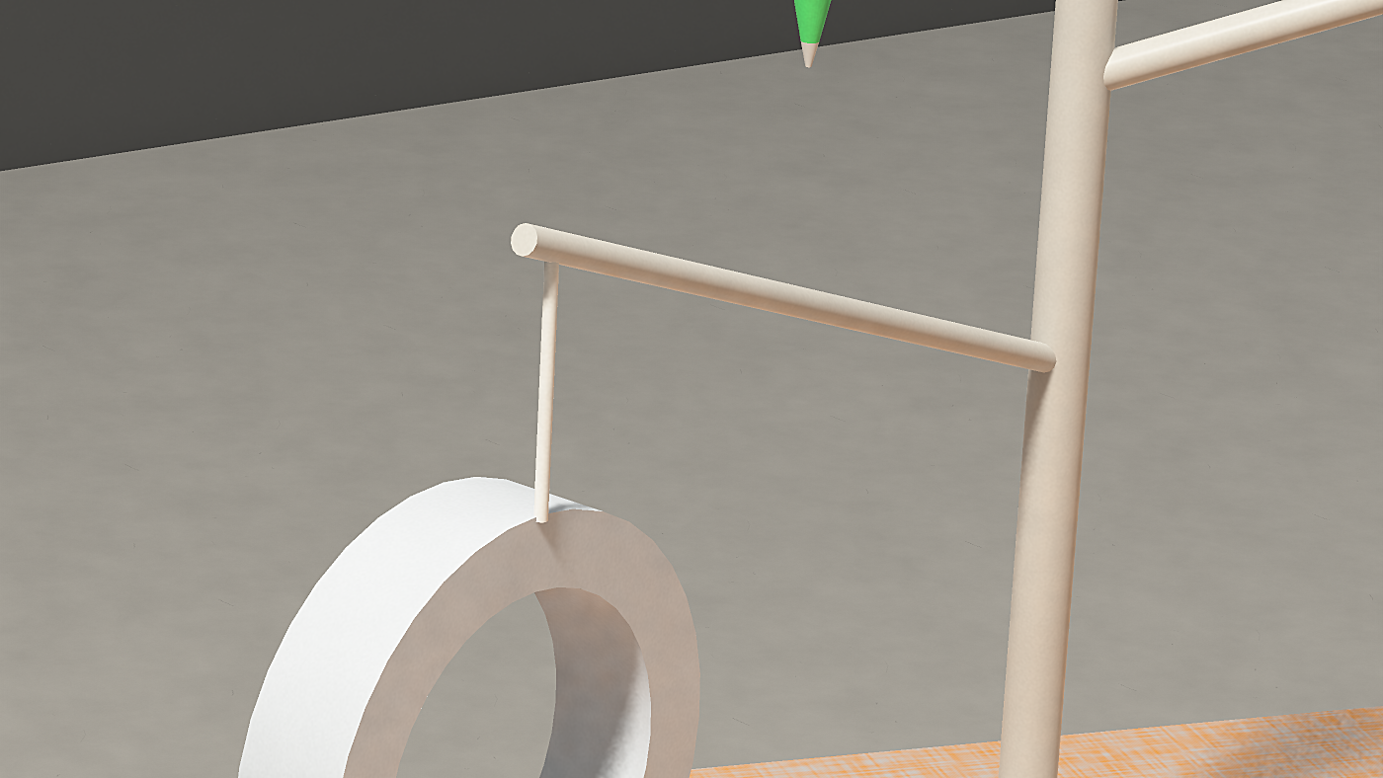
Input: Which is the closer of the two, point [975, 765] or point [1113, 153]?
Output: point [975, 765]
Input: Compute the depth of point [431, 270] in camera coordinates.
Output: 4.15 m
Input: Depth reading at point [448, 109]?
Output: 4.59 m
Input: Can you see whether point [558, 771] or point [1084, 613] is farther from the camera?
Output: point [1084, 613]
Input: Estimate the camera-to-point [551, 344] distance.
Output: 0.96 m
